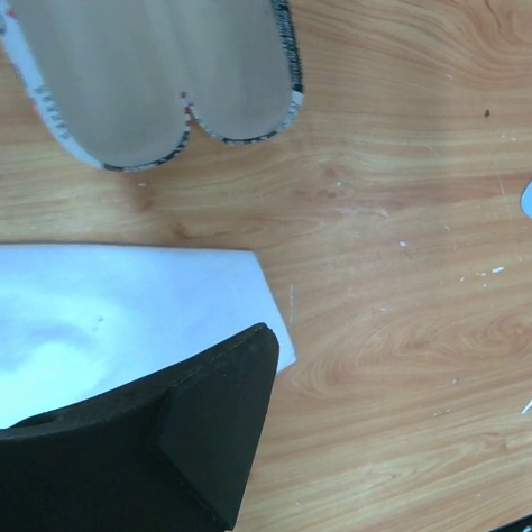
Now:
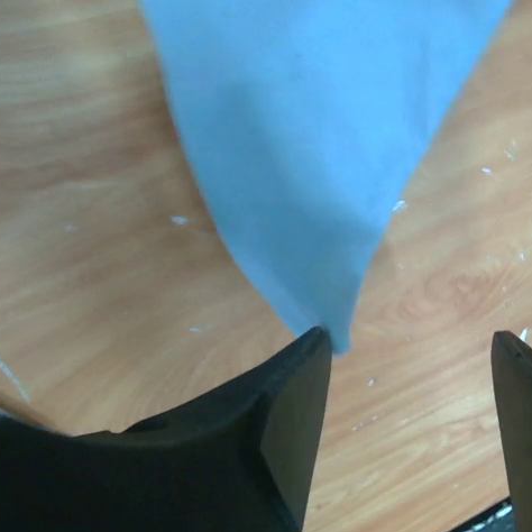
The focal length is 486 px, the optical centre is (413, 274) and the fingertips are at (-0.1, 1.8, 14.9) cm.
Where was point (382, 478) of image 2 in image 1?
[437, 466]
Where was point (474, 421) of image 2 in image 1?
[502, 438]
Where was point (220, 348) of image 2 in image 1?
[390, 326]
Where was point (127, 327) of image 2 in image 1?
[353, 296]
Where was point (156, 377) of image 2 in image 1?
[353, 333]
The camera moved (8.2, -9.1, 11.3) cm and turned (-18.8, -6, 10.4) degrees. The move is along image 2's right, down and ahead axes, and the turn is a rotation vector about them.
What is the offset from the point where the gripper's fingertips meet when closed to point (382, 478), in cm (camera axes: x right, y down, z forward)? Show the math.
In image 1: (437, 466)
Lens distortion: small
Without the rotation = (437, 466) rotated by (18.8, 6, -10.4) degrees = (504, 288)
Disparity in y = 288 - 478 = -190 px
Pixels from centre = 288 - 274 = 14 px
Depth = (focal length * move down - pixels from centre * move ahead) / disparity = (486 * (-9.1) - 14 * 11.3) / (-190) = (-4422.6 - 158.2) / (-190) = -4580.8 / (-190) = 24.1 cm
Right of the camera = (x - centre x) * depth / focal length = (382 - 413) * 24.1 / 486 = -1.5 cm
Down from the camera = (y - centre y) * depth / focal length = (478 - 274) * 24.1 / 486 = 10.1 cm
Offset = (right, down, depth) - fingertips = (-1.5, 10.1, 24.1) - (-0.1, 1.8, 14.9) = (-1.4, 8.3, 9.2) cm
Between the fingers? no
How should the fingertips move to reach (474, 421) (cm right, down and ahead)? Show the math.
In image 1: (502, 438)
Lens distortion: small
Without the rotation = (502, 438) rotated by (18.8, 6, -10.4) degrees = (564, 253)
Disparity in y = 253 - 421 = -168 px
Pixels from centre = 253 - 274 = -21 px
Depth = (focal length * move down - pixels from centre * move ahead) / disparity = (486 * (-9.1) - (-21) * 11.3) / (-168) = (-4422.6 - (-237.3)) / (-168) = -4185.3 / (-168) = 24.9 cm
Right of the camera = (x - centre x) * depth / focal length = (474 - 413) * 24.9 / 486 = 3.1 cm
Down from the camera = (y - centre y) * depth / focal length = (421 - 274) * 24.9 / 486 = 7.5 cm
Offset = (right, down, depth) - fingertips = (3.1, 7.5, 24.9) - (-0.1, 1.8, 14.9) = (3.2, 5.7, 10.0) cm
Between the fingers? no
